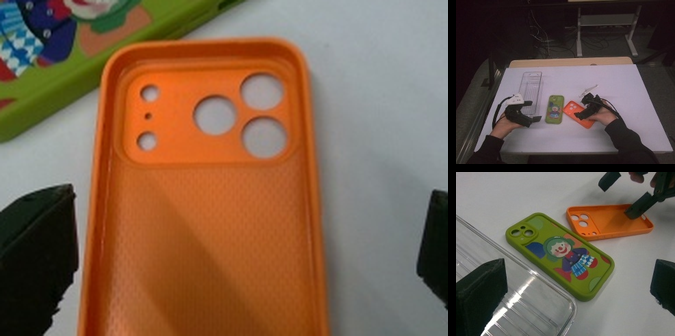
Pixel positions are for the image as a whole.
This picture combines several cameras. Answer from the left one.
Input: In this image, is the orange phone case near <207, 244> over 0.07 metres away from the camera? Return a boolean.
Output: True
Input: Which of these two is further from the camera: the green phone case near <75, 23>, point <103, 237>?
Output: The green phone case near <75, 23>.
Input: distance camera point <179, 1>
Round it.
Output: 0.15 metres.
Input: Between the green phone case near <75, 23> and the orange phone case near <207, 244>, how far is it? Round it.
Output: 0.10 metres.
